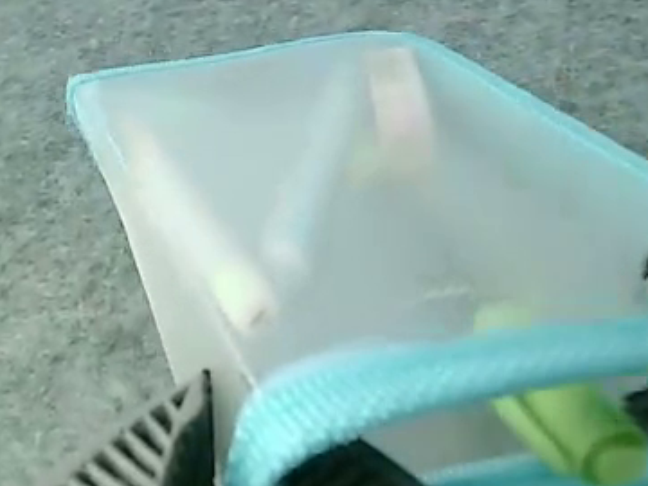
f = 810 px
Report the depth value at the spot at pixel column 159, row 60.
about 32.9 centimeters
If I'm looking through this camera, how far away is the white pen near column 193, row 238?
about 20.9 centimeters
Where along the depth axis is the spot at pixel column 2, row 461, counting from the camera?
about 21.9 centimeters
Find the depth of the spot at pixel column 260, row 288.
about 19.8 centimeters
